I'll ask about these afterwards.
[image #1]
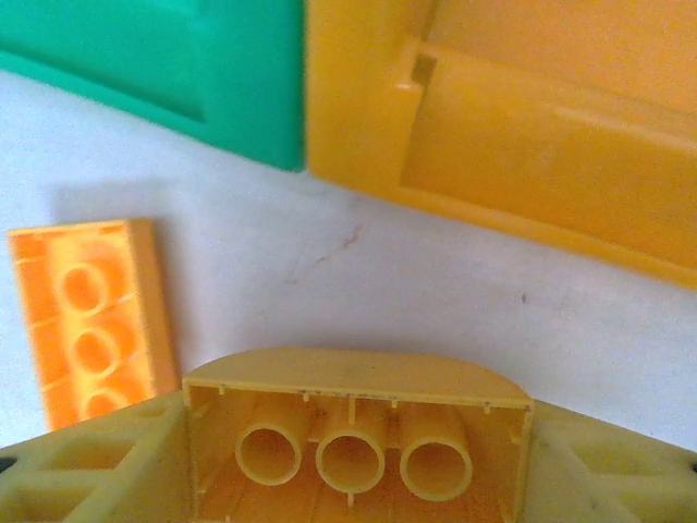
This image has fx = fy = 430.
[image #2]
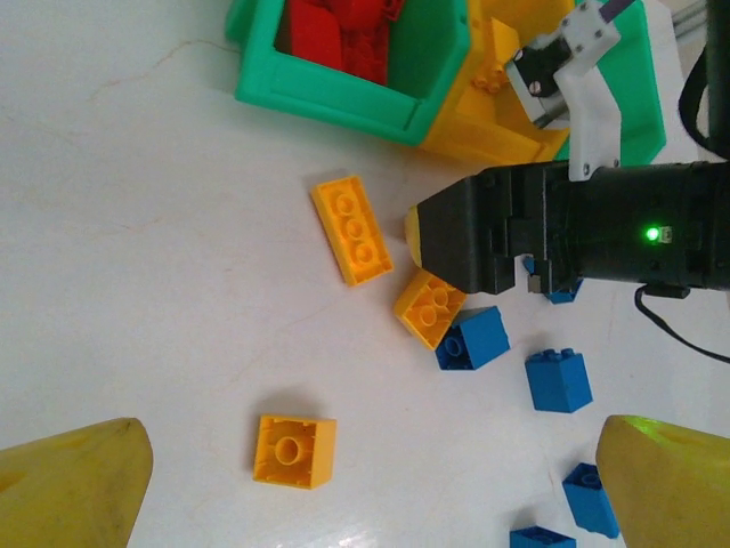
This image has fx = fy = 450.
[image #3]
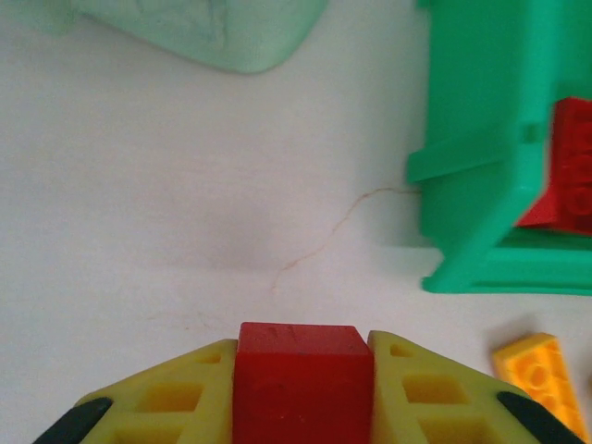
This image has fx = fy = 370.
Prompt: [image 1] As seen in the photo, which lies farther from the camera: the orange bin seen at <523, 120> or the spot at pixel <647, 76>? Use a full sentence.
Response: Looking at the orange bin seen at <523, 120> and the spot at pixel <647, 76>, the one further back is the spot at pixel <647, 76>.

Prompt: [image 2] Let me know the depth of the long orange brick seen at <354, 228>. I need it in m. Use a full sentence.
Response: The long orange brick seen at <354, 228> appears at a camera distance of 0.279 m.

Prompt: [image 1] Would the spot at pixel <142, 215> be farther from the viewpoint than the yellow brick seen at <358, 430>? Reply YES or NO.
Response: YES

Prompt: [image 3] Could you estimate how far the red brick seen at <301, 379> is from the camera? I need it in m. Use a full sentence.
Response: The red brick seen at <301, 379> has a depth from the camera of 0.074 m.

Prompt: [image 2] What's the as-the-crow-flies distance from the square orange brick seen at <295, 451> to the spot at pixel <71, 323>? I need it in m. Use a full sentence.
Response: The Euclidean distance from the square orange brick seen at <295, 451> to the spot at pixel <71, 323> measures 0.119 m.

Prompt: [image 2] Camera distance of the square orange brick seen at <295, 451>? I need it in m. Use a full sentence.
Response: The square orange brick seen at <295, 451> is at a depth of 0.223 m.

